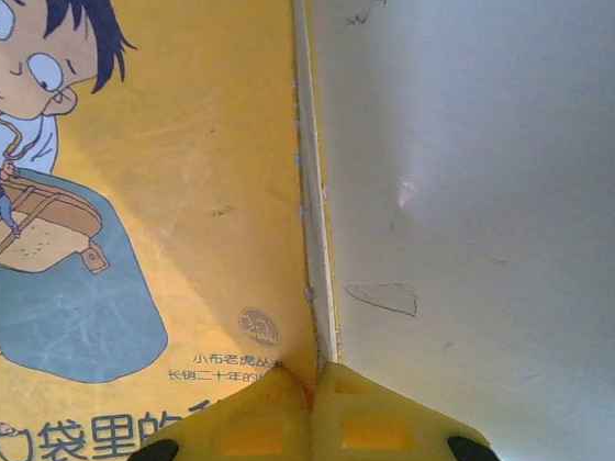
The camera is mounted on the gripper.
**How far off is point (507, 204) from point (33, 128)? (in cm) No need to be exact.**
8 cm

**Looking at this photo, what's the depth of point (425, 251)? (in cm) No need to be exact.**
7 cm

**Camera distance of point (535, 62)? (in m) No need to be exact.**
0.05 m

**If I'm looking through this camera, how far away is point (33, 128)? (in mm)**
78 mm

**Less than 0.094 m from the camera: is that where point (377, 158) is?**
Yes

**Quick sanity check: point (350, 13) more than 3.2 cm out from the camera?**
Yes

